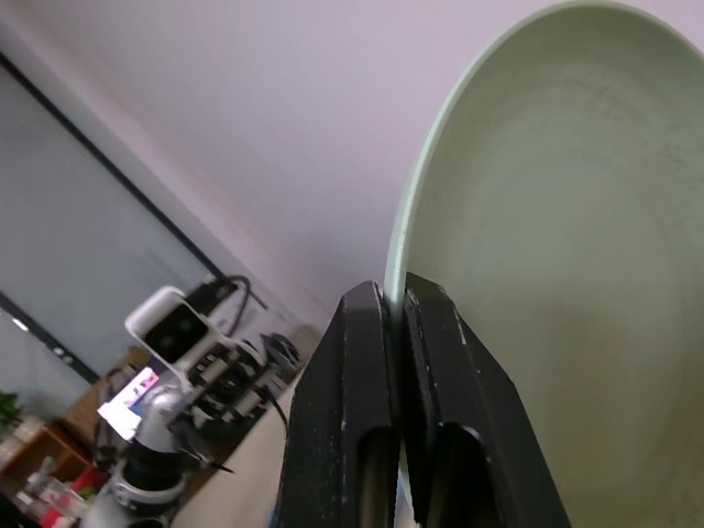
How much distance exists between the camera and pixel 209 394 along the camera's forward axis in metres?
0.308

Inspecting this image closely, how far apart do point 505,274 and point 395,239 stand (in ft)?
0.191

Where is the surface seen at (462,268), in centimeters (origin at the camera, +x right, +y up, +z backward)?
(3.2, -0.2, -11.8)

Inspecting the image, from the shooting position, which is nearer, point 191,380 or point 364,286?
point 364,286

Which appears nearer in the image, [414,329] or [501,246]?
[414,329]

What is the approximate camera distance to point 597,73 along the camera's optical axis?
137mm

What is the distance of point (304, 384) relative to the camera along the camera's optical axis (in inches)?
2.62

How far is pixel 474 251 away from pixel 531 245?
2.5 centimetres

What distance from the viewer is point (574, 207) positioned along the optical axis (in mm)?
145

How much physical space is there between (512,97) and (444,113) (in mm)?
47

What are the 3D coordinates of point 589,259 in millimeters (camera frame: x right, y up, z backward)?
(82, 1, -146)

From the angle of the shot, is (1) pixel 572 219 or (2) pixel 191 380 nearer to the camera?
(1) pixel 572 219

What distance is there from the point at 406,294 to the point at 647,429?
0.414 ft

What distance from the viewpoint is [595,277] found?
0.147 m

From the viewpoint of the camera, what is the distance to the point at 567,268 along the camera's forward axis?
14.1cm

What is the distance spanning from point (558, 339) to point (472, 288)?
0.039 metres

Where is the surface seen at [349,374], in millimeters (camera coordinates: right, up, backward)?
(0, -16, -64)

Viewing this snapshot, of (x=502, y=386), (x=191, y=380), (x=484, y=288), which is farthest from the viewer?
(x=191, y=380)

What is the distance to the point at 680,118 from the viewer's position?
0.152 meters

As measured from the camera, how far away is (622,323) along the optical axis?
0.492 feet

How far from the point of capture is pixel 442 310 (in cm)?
7.5

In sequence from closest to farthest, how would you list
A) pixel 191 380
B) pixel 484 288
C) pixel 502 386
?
1. pixel 502 386
2. pixel 484 288
3. pixel 191 380

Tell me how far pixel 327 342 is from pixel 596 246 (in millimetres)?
118
